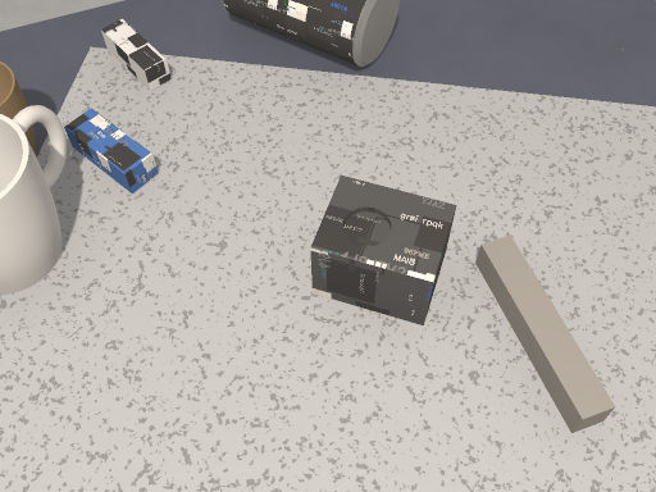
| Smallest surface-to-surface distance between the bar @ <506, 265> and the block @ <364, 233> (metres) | 0.019 metres |
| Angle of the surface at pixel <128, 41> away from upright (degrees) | 89 degrees |
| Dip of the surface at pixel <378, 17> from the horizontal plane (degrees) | 90 degrees |
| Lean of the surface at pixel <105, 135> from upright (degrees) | 90 degrees |
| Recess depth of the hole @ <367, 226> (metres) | 0.004 metres |
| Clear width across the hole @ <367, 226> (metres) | 0.027 metres |
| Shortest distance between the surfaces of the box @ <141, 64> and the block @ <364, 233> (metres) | 0.183 metres |
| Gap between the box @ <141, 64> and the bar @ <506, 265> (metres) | 0.265 metres |
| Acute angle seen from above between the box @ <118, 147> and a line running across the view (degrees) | 41 degrees |
